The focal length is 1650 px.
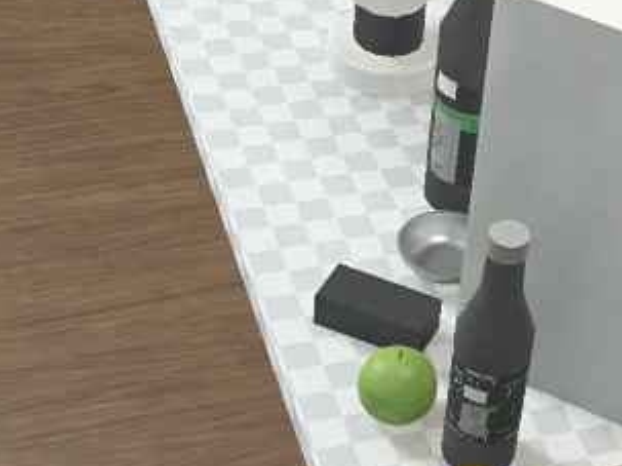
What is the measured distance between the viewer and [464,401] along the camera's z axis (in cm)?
124.8

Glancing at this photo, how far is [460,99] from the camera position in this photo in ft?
4.76

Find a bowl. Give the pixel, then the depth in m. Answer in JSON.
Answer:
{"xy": [434, 245], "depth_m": 1.501}

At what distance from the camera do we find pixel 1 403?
2416mm

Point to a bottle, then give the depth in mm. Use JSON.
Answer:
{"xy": [491, 358], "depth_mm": 1208}

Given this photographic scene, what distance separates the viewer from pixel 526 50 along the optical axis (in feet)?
3.87

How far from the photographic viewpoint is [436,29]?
1.71 meters

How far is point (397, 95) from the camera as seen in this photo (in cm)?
167.1
